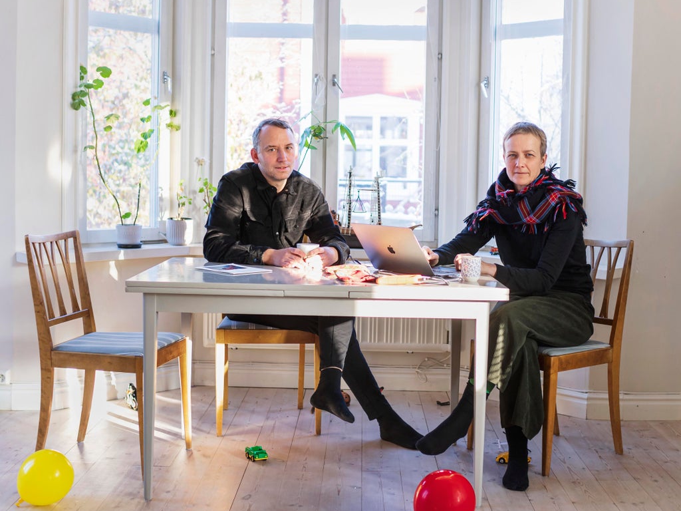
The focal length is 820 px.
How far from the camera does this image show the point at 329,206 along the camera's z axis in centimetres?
408

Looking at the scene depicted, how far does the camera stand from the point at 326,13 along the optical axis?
4014 millimetres

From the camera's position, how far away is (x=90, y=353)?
9.09ft

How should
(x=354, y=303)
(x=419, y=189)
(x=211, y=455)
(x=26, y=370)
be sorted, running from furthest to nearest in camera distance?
1. (x=419, y=189)
2. (x=26, y=370)
3. (x=211, y=455)
4. (x=354, y=303)

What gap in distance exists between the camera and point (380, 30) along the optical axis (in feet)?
13.2

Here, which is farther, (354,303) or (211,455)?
(211,455)

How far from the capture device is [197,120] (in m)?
3.99

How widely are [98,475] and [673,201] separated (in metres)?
2.48

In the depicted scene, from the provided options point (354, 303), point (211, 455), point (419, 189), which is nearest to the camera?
point (354, 303)

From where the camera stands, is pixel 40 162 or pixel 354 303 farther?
pixel 40 162

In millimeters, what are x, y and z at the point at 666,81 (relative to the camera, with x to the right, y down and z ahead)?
(1340, -714, 3354)

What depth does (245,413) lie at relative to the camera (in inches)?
138

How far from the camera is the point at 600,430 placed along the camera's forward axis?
335cm

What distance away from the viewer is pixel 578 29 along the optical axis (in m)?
3.52

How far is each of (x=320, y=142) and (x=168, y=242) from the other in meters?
0.89

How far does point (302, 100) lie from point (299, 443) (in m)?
1.76

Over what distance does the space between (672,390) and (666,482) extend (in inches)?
33.2

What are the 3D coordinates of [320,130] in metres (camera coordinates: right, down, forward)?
(-0.10, -0.61, 3.96)

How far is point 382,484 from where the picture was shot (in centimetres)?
268

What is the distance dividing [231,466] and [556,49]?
2.34 meters

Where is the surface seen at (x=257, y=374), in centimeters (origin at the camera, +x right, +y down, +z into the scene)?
(-40, 58, 399)

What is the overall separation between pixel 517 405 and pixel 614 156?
4.26 feet
